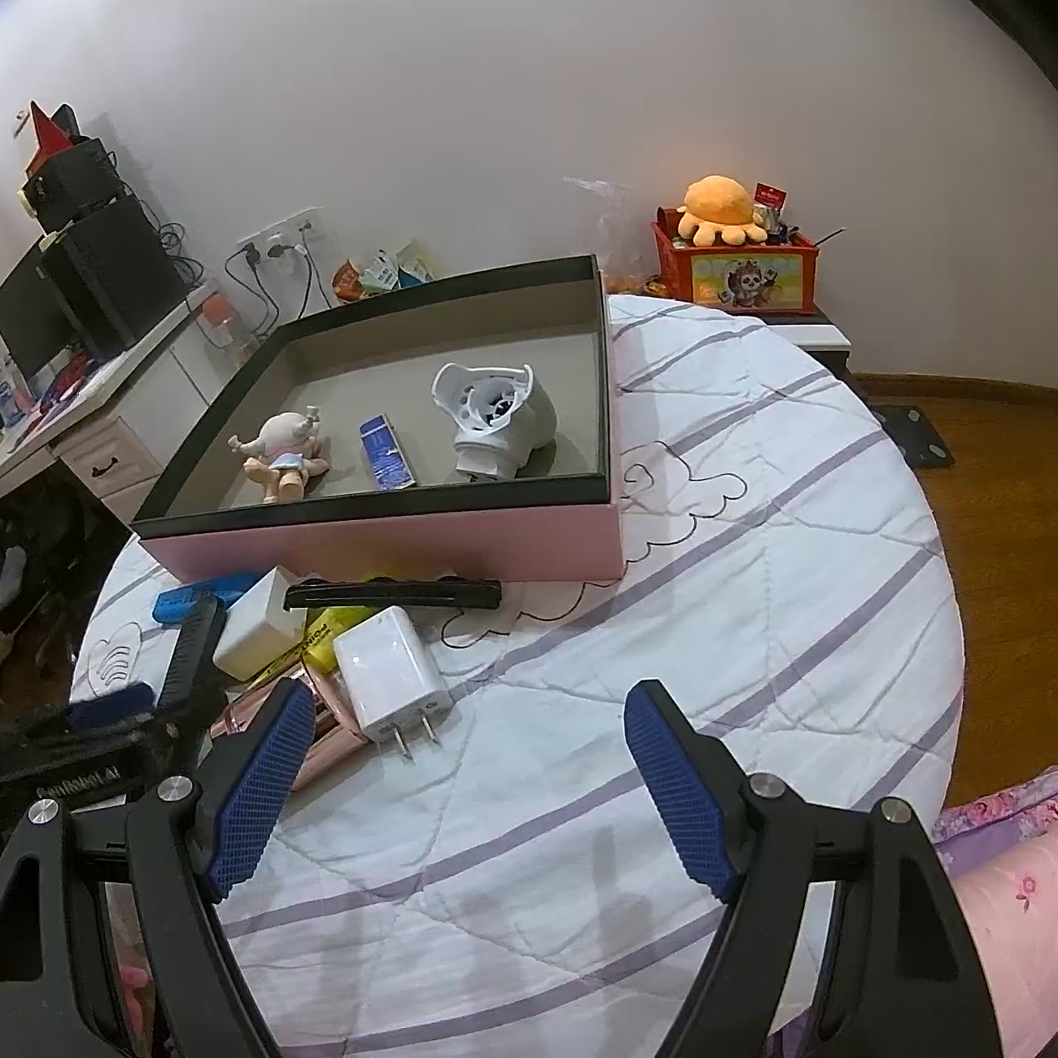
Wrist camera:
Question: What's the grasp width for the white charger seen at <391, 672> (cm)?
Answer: It measures about 3.8 cm.

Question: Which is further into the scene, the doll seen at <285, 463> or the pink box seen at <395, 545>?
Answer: My answer is the doll.

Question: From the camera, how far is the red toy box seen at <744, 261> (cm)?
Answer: It's roughly 74.0 cm from the lens.

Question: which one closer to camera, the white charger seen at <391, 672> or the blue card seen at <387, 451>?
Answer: The nearer one is the white charger.

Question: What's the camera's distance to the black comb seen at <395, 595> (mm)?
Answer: Estimated at 219 mm.

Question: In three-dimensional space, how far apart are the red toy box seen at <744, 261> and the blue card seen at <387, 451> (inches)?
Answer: 35.5 in

